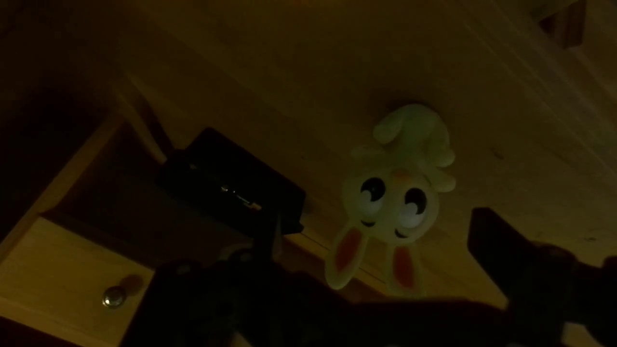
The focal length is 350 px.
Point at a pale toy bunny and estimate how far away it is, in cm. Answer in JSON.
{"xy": [391, 207], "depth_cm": 19.4}
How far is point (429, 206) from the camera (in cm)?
20.1
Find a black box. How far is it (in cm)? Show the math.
Position in the image: (236, 174)
Edges: (177, 151), (302, 231)
Apparent span = √((302 − 177)² + (231 − 151)²) = 148 px
Real span ≈ 17.1 cm
Depth = focal length × real span / apparent span = 350 × 17.1 / 148 = 40.4 cm
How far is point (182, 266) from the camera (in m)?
0.107
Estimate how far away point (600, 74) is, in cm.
21.8
